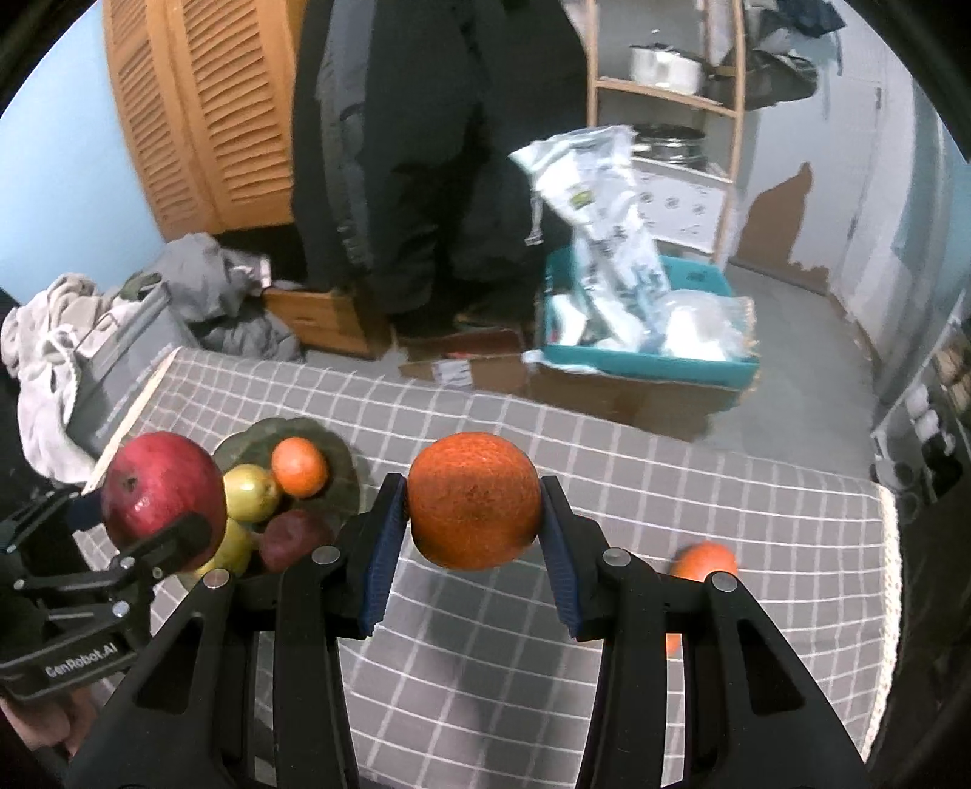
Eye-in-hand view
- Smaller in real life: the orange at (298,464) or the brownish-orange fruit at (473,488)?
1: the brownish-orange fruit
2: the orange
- 1
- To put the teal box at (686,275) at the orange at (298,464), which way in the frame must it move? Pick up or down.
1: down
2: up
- 1
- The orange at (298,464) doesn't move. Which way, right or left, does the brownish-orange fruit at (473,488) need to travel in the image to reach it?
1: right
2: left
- 2
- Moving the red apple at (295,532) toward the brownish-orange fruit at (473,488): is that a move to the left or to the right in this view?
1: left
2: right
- 2
